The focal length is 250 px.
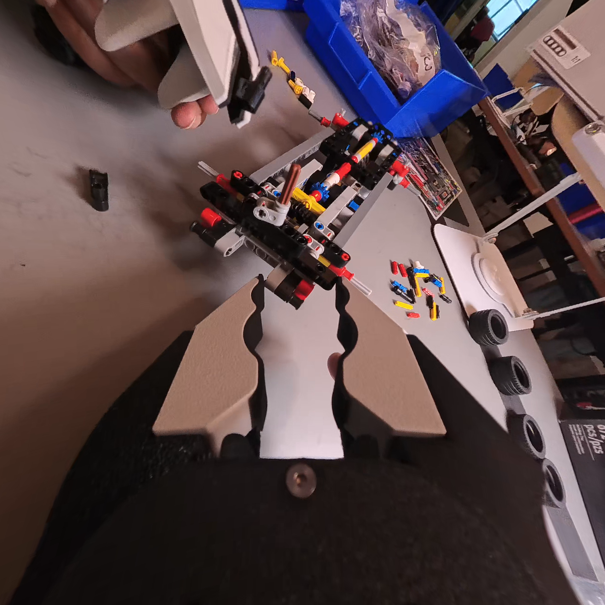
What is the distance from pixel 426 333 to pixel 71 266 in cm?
28.3

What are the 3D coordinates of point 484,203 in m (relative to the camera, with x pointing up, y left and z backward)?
(0.757, -1.392, -1.939)

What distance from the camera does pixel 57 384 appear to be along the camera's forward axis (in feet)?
0.355

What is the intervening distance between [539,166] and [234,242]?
2.043 meters

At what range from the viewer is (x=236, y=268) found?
174 mm

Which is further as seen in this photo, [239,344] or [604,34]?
[604,34]

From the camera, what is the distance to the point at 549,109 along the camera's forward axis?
1.403m

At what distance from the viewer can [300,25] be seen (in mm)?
387

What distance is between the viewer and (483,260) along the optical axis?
1.281 ft

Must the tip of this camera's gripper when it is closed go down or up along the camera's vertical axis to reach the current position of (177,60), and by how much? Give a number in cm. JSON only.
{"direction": "up", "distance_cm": 12.0}

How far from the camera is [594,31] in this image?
0.922ft

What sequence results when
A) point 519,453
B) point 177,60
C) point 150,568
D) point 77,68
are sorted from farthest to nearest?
point 519,453
point 77,68
point 177,60
point 150,568

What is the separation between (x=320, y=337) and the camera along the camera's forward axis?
0.191 metres

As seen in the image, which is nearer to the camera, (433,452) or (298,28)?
(433,452)

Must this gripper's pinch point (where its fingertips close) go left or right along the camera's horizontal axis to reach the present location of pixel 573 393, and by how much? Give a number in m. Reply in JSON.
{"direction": "right", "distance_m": 1.037}

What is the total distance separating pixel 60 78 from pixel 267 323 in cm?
20.0

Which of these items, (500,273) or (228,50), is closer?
(228,50)

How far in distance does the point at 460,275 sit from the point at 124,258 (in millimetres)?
379

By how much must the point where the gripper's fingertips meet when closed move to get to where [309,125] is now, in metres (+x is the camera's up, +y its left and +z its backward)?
(0.191, -0.009, -0.142)

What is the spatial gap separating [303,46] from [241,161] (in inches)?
11.77

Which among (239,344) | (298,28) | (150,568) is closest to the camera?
(150,568)

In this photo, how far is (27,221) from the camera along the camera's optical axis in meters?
0.123

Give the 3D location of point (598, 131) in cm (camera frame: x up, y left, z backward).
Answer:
(17.7, -30.6, -26.2)

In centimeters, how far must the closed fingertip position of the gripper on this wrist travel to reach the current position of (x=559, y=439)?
42.5

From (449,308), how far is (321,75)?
36.8cm

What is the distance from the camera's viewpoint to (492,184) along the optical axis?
155.5 cm

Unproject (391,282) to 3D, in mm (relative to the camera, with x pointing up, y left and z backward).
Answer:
(20, -93, -264)
